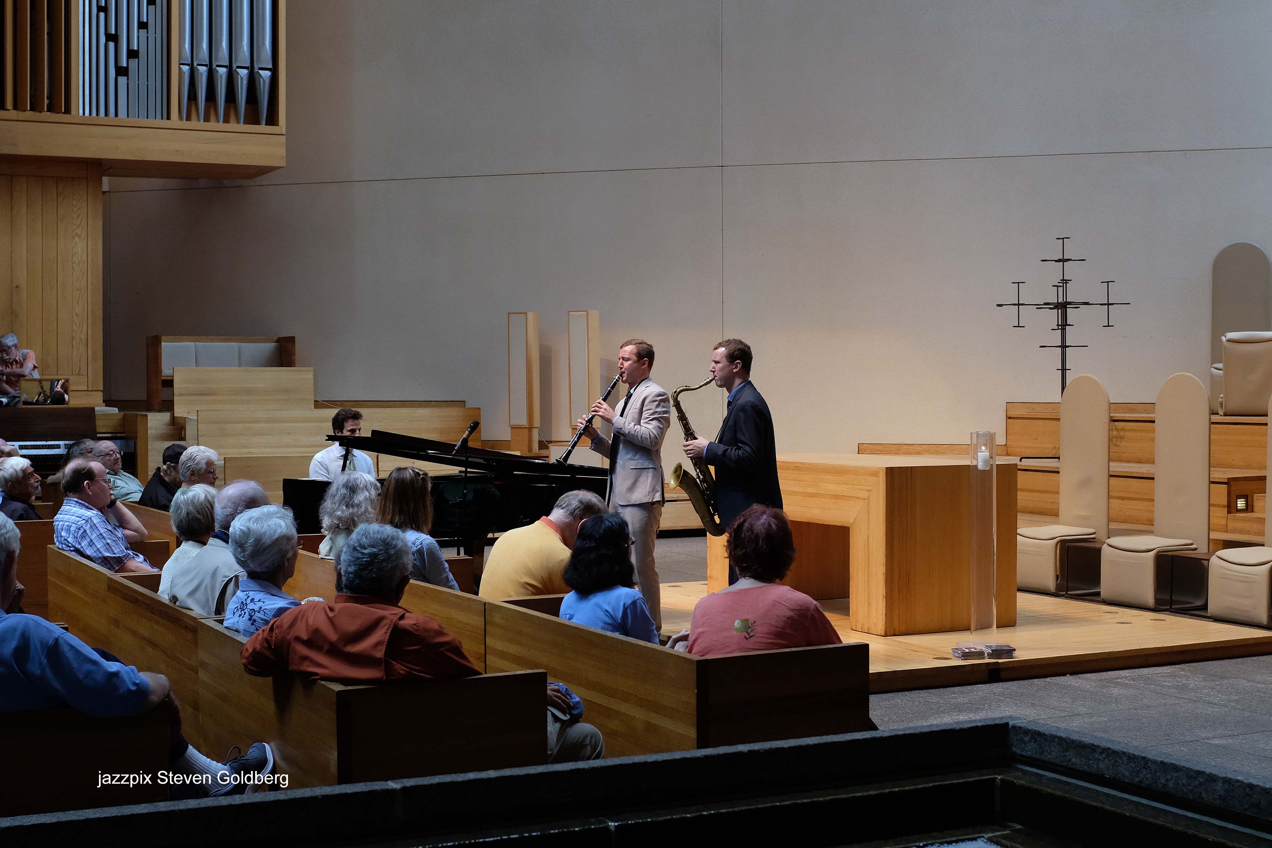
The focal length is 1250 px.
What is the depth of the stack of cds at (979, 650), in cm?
487.5
